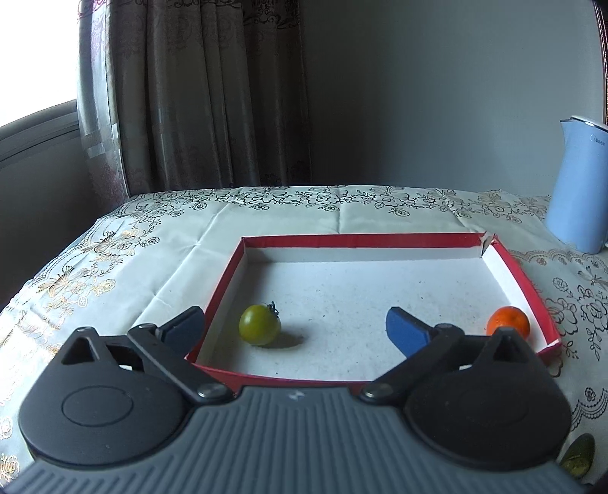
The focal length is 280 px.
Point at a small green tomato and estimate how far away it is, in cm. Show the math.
Pixel: (259, 324)
Edge pixels: (238, 328), (280, 322)
Size in the image = sqrt((280 - 238)^2 + (328 - 322)^2) = 42 px
Real size: about 3.5 cm
Distance = focal length * real size / size in the image = 280 * 3.5 / 42 = 23.3 cm
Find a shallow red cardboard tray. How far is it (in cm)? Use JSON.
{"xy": [357, 239], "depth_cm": 32.5}
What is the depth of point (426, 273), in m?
0.300
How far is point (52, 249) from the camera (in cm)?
57.8
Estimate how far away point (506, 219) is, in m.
0.414
